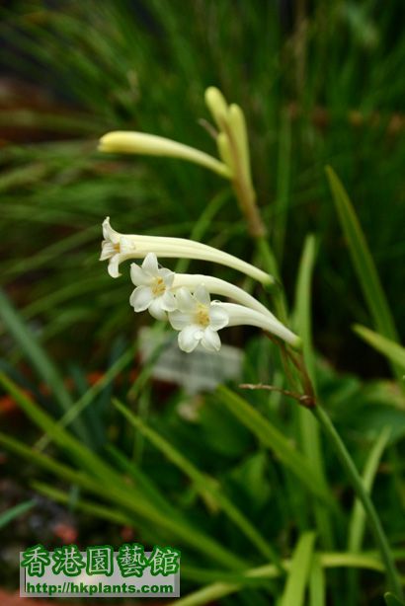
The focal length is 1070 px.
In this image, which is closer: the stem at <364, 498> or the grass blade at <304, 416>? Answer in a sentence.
Of the two, the stem at <364, 498> and the grass blade at <304, 416>, the one nearest the camera is the stem.
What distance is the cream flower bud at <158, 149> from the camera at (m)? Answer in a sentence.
The cream flower bud at <158, 149> is at a depth of 0.468 m.
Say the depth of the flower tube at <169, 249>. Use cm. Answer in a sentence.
The distance between the lens and the flower tube at <169, 249> is 36.6 cm.
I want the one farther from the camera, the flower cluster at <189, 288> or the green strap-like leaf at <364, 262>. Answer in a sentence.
Seen from the camera, of the flower cluster at <189, 288> and the green strap-like leaf at <364, 262> the further one is the green strap-like leaf.
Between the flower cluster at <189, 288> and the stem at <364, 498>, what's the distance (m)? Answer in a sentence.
Measured in 3D, the distance from the flower cluster at <189, 288> to the stem at <364, 498> is 0.107 m.
